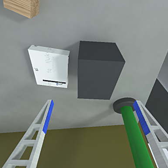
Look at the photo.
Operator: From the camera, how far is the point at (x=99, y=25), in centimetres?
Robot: The camera is separated from the point at (x=99, y=25) by 18.6 cm.
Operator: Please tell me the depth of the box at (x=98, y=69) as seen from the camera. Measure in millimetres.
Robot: From the viewpoint of this photo, the box at (x=98, y=69) is 165 mm away.
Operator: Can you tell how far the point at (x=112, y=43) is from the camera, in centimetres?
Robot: The range from the camera to the point at (x=112, y=43) is 20.6 cm.
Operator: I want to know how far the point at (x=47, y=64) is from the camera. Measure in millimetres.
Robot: Relative to the camera, the point at (x=47, y=64) sits at a depth of 223 mm.
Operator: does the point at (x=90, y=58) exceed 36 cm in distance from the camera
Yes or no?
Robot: No.
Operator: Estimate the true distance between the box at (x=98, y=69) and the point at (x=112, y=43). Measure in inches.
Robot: In the real scene, the box at (x=98, y=69) and the point at (x=112, y=43) are separated by 3.3 in, point to point.
